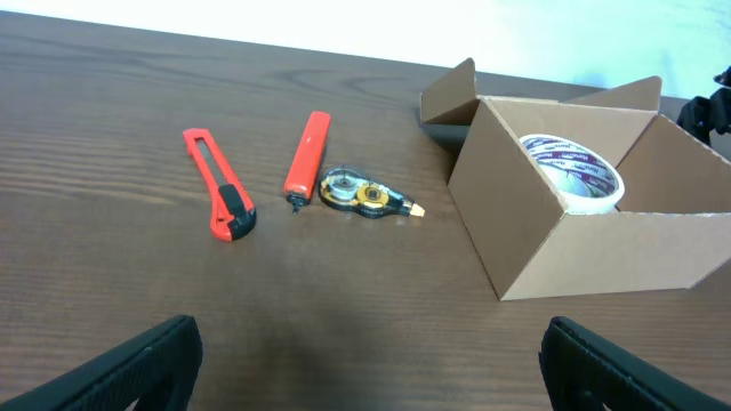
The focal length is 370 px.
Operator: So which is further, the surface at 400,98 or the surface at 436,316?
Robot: the surface at 400,98
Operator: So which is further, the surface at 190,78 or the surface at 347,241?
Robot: the surface at 190,78
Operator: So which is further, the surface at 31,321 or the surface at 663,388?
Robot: the surface at 31,321
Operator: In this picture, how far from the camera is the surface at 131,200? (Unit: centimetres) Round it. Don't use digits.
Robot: thirty centimetres
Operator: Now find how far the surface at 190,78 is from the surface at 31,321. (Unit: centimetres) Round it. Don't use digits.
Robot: thirty-two centimetres
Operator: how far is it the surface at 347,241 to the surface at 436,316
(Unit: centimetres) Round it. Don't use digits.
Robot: nine centimetres
